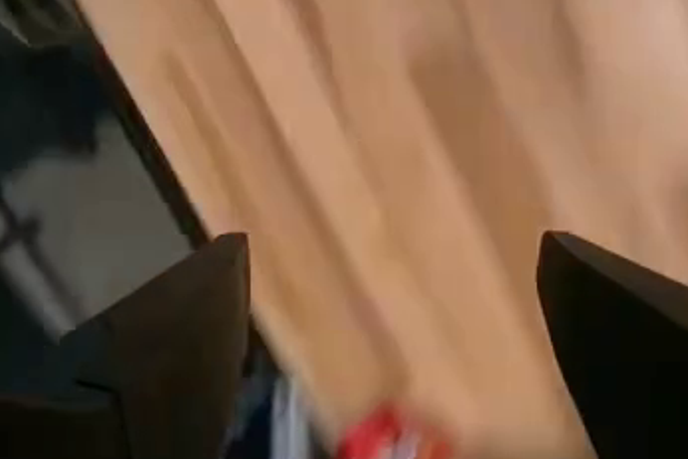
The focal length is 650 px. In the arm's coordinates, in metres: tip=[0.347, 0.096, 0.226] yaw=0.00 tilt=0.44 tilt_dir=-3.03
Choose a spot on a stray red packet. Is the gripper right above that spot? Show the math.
Stray red packet: pixel (386, 446)
Spot straight below the gripper: (577, 10)
Offset right in the picture ≈ -0.084 m
Offset up in the picture ≈ -0.313 m
Picture right, in the arm's axes = (cos(yaw), sin(yaw)) = (cos(0.00), sin(0.00)) = (1.000, 0.000)
Picture up, in the arm's axes = (-sin(yaw), cos(yaw)) = (0.000, 1.000)
Move = offset right × picture right + offset up × picture up = -0.084 × (1.000, 0.000) + (-0.313) × (0.000, 1.000) = (-0.084, -0.313) m
New position = tip + move = (0.347, 0.096) + (-0.084, -0.313) = (0.263, -0.217) m
Length of the move = √((-0.084)² + (-0.313)²) = 0.324 m
Lined up (within 0.02 m)? 0.324 ≥ 0.02, so no
